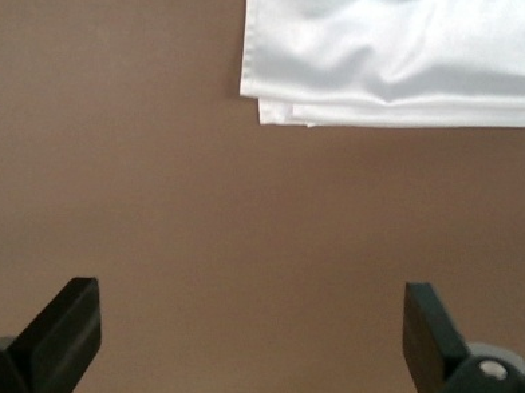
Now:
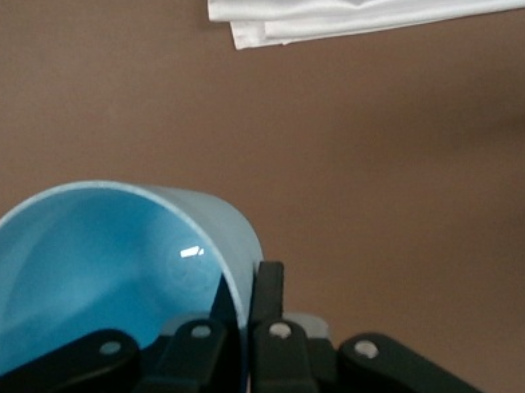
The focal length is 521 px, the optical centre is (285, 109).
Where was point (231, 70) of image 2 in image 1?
[248, 141]
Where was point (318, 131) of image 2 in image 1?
[327, 216]
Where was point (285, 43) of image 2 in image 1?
[310, 125]
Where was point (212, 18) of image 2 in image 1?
[242, 92]
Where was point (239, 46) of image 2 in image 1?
[263, 120]
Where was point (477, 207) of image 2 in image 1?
[470, 313]
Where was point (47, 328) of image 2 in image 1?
out of view
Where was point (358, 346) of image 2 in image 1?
on the gripper
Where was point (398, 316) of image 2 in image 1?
out of view
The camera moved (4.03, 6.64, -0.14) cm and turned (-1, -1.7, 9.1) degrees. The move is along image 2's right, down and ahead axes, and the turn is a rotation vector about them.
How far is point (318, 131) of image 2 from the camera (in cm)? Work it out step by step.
Same point in image 1: (327, 216)
Lens distortion: small
Without the rotation = (327, 216) rotated by (1, 1.7, -9.1) degrees = (358, 198)
Parallax in y = 198 - 131 = 67 px
Pixels from centre = 198 - 109 = 89 px
Depth = (focal length * move down - pixels from centre * move ahead) / parallax = (521 * 6.64 - 89 * (-0.14)) / 67 = (3459.44 - (-12.46)) / 67 = 3471.9 / 67 = 51.8 cm
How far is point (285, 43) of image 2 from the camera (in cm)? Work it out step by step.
Same point in image 1: (310, 125)
Lens distortion: small
Without the rotation = (310, 125) rotated by (1, 1.7, -9.1) degrees = (327, 111)
Parallax in y = 111 - 43 = 68 px
Pixels from centre = 111 - 109 = 2 px
Depth = (focal length * move down - pixels from centre * move ahead) / parallax = (521 * 6.64 - 2 * (-0.14)) / 68 = (3459.44 - (-0.28)) / 68 = 3459.72 / 68 = 50.9 cm
